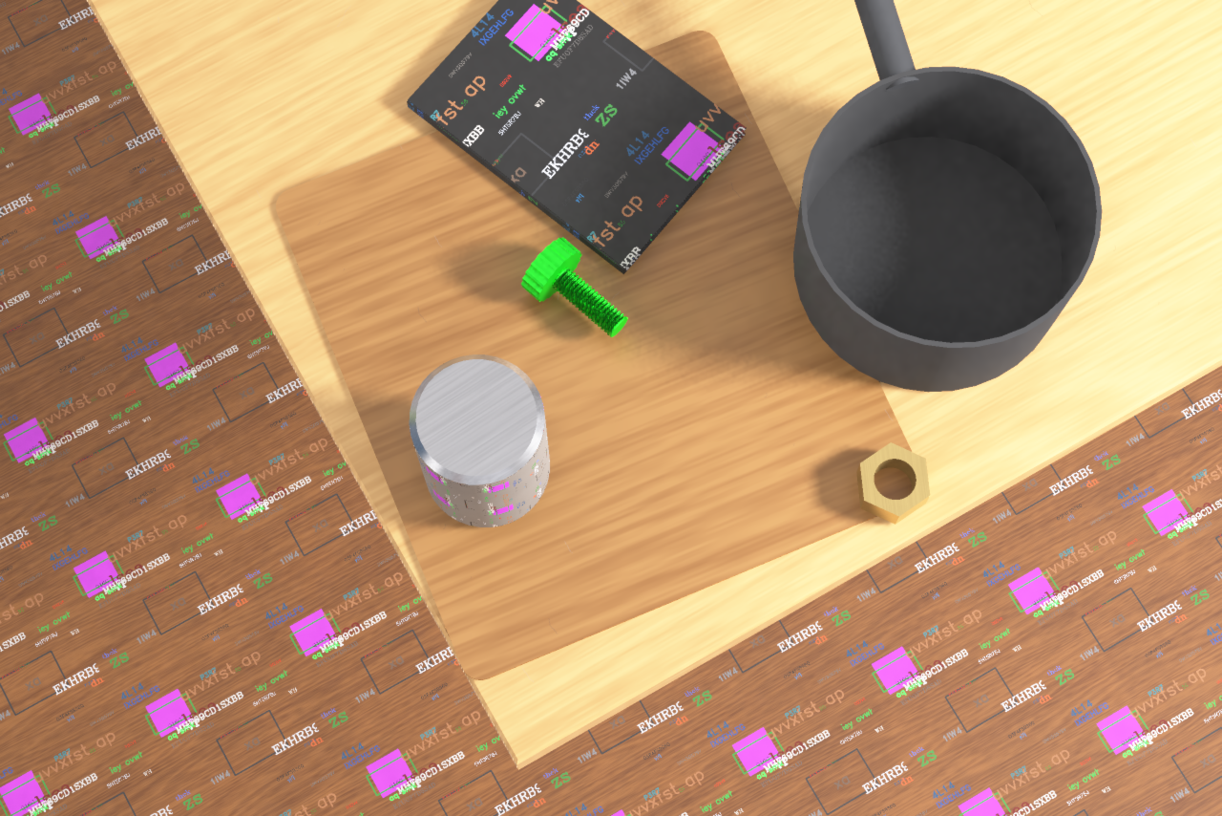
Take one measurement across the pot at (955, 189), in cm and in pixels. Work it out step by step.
Actual size: about 18.9 cm
Endpoints: (898, 386), (990, 72)
Size in pixels = sqrt((990 - 898)^2 + (386 - 72)^2) = 327 px
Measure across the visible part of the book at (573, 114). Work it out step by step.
Actual size: about 17.3 cm
Endpoints: (468, 33), (686, 202)
Size in pixels = sqrt((686 - 468)^2 + (202 - 33)^2) = 276 px
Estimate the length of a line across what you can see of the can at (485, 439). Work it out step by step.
Actual size: about 7.1 cm
Endpoints: (420, 461), (544, 420)
Size in pixels = sqrt((544 - 420)^2 + (461 - 420)^2) = 131 px
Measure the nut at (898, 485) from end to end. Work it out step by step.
Actual size: about 4.4 cm
Endpoints: (858, 467), (927, 499)
Size in pixels = sqrt((927 - 858)^2 + (499 - 467)^2) = 76 px
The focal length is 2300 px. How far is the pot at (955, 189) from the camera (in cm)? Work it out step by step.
Depth = focal length * actual size / size in pixels = 2300 * 18.9 / 327 = 132.9 cm
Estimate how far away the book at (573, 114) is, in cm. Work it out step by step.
Depth = focal length * actual size / size in pixels = 2300 * 17.3 / 276 = 144.2 cm
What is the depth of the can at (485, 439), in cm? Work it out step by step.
Depth = focal length * actual size / size in pixels = 2300 * 7.1 / 131 = 124.7 cm
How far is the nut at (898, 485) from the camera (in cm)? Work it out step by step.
Depth = focal length * actual size / size in pixels = 2300 * 4.4 / 76 = 133.2 cm
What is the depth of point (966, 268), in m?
1.38
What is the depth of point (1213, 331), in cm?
137.9
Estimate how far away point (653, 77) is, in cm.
141.2
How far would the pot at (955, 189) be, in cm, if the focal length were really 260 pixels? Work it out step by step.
Depth = focal length * actual size / size in pixels = 260 * 18.9 / 327 = 15.0 cm
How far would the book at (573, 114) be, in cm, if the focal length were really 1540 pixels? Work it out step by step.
Depth = focal length * actual size / size in pixels = 1540 * 17.3 / 276 = 96.5 cm
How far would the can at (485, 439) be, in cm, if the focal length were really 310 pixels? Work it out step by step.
Depth = focal length * actual size / size in pixels = 310 * 7.1 / 131 = 16.8 cm
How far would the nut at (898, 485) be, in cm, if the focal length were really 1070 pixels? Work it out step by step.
Depth = focal length * actual size / size in pixels = 1070 * 4.4 / 76 = 61.9 cm
